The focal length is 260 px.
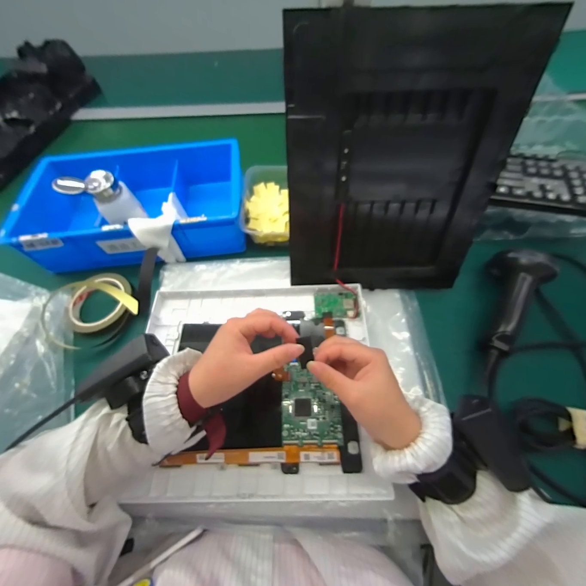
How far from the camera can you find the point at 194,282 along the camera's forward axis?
404 millimetres

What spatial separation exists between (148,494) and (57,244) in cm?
36.8

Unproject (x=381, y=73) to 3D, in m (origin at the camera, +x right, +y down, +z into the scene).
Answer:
(0.081, -0.201, 0.237)

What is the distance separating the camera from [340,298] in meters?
0.382

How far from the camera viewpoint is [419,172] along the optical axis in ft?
0.967

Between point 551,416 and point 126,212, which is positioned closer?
point 551,416

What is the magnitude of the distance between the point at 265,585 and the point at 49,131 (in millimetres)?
943

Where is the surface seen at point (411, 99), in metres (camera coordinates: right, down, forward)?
(0.116, -0.190, 0.254)

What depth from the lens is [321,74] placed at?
0.237 meters

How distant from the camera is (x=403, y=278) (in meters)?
0.380

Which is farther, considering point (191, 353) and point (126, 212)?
point (126, 212)

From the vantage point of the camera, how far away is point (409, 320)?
37.1 cm

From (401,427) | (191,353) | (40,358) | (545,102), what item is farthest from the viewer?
(545,102)

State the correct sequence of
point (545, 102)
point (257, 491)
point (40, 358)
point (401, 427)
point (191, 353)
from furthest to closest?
point (545, 102)
point (40, 358)
point (257, 491)
point (191, 353)
point (401, 427)

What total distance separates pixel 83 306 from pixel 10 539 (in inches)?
11.95

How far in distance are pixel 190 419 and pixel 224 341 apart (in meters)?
0.071

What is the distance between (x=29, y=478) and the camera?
205mm

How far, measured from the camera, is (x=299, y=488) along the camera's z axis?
0.279m

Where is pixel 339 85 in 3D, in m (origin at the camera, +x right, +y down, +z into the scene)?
(0.043, -0.195, 0.242)

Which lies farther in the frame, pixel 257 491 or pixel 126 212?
pixel 126 212

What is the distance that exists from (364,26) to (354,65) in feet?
0.082

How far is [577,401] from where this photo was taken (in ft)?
1.067

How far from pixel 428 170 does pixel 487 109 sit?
0.230 feet
